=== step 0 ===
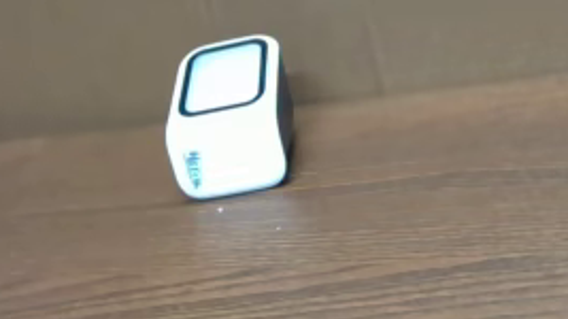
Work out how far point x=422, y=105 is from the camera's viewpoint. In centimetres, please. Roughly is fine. 60 cm
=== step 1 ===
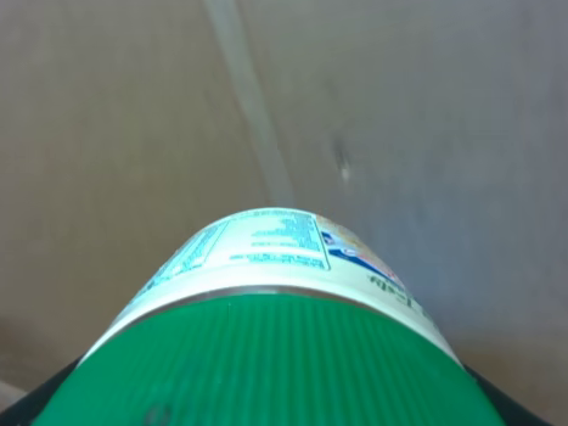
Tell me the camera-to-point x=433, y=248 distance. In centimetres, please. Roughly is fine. 19 cm
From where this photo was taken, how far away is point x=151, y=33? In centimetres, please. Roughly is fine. 21 cm
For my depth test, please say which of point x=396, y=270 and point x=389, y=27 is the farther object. Point x=396, y=270
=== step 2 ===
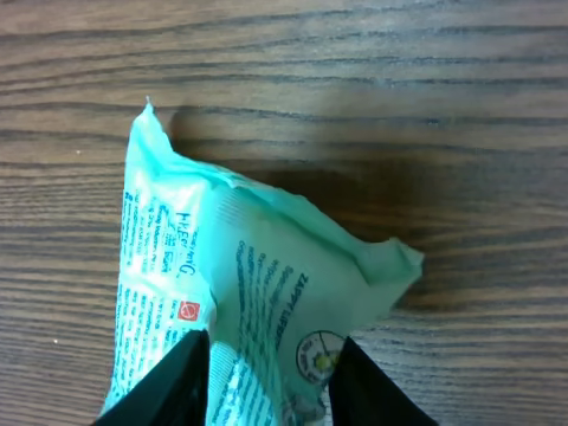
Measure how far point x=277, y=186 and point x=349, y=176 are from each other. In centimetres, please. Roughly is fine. 2 cm
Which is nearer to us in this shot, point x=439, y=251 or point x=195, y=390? Point x=195, y=390
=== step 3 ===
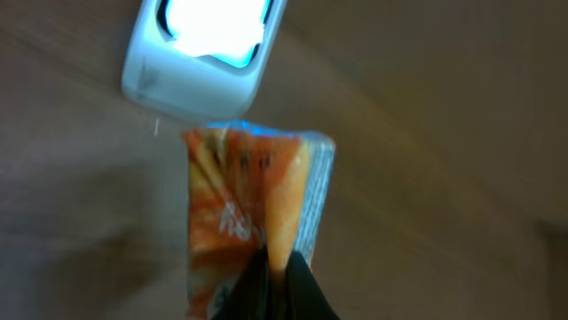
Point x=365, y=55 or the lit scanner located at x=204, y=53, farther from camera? Point x=365, y=55
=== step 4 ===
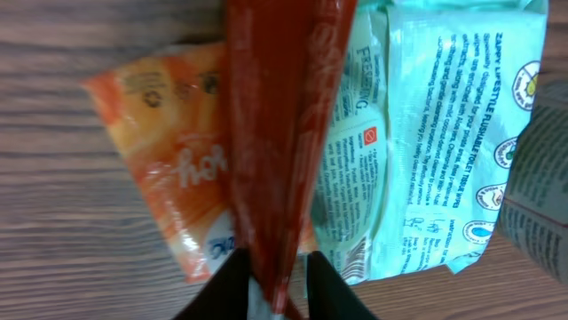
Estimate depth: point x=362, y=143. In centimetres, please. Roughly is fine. 9 cm
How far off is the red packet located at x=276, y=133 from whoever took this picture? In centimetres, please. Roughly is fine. 8 cm
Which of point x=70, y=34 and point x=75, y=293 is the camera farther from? Point x=75, y=293
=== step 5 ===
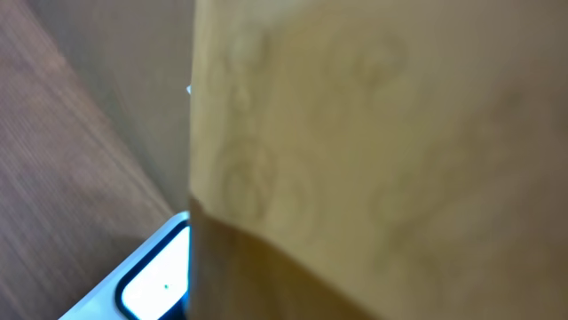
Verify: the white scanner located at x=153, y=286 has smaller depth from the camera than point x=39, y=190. Yes
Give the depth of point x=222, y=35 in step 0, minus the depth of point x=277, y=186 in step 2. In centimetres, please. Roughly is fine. 56 cm
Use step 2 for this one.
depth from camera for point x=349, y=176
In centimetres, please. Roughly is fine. 11 cm
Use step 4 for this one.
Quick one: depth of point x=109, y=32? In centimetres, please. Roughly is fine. 9 cm
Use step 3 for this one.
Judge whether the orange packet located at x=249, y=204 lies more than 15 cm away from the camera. No
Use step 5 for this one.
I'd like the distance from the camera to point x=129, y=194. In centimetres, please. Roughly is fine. 31 cm
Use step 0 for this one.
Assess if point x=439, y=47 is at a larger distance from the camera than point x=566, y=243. Yes
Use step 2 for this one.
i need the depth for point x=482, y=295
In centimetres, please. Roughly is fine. 11 cm
